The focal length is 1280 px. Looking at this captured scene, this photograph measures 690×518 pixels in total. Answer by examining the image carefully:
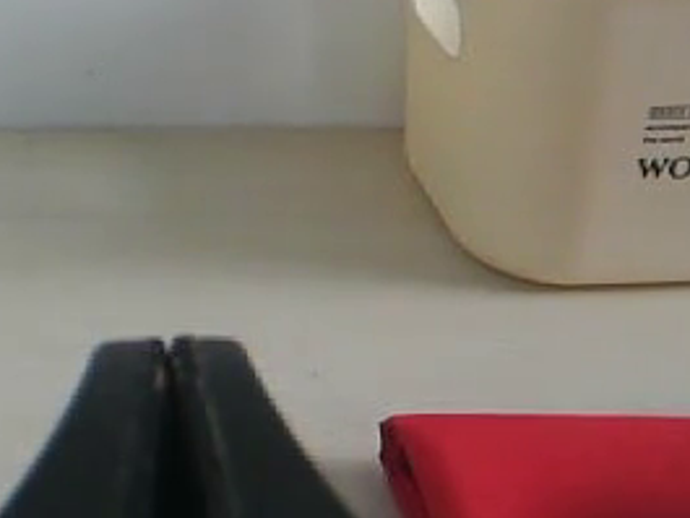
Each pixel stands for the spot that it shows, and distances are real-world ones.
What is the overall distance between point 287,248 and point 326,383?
0.097 metres

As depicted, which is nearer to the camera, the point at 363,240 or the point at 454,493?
the point at 454,493

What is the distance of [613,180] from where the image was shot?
0.507 m

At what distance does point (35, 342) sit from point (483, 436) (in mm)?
173

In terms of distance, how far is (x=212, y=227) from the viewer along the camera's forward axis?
565mm

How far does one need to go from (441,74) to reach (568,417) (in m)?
0.180

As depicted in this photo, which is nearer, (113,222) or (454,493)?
(454,493)

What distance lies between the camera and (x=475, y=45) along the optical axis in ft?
1.651

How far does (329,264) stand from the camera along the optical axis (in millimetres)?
546

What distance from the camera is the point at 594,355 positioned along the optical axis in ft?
1.644

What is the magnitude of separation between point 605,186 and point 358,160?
6.19 inches

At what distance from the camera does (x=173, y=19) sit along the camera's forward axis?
624 millimetres

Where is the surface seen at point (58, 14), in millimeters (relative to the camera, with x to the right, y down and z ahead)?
(-141, -120, 615)

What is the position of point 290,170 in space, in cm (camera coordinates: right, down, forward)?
(-2.6, -4.2, 61.8)

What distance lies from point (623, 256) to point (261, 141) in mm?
197

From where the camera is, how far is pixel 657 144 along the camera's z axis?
1.644ft

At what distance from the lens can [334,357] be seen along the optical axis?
0.486 m

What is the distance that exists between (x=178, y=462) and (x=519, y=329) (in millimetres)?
422

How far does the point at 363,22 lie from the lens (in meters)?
0.639

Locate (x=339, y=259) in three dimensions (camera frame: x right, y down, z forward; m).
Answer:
(-0.002, 0.000, 0.548)
